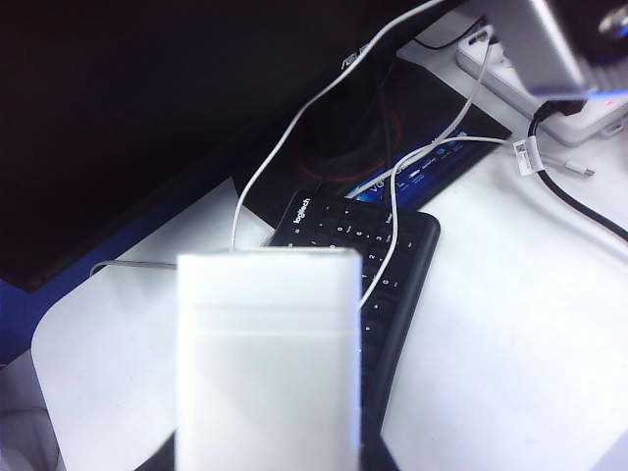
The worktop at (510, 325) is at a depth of 35.8 cm.
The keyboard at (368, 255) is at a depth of 37.7 cm.
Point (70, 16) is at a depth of 22.9 cm.
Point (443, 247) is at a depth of 40.5 cm.
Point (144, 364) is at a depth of 42.2 cm.
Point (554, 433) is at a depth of 31.5 cm.
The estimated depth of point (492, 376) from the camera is 34.4 cm.
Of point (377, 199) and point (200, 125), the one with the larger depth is point (377, 199).
